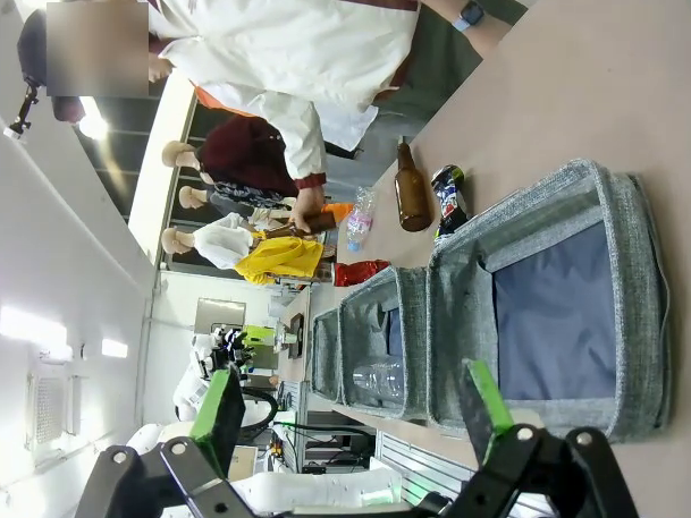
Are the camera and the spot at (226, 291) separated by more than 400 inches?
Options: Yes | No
No
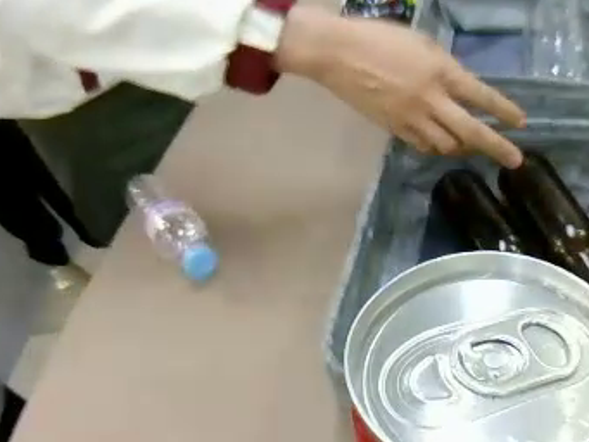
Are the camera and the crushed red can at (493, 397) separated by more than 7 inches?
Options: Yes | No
No
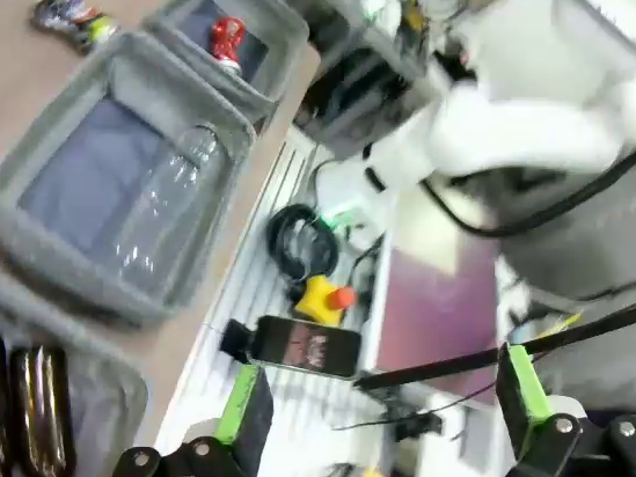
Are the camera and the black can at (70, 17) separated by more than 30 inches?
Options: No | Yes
No
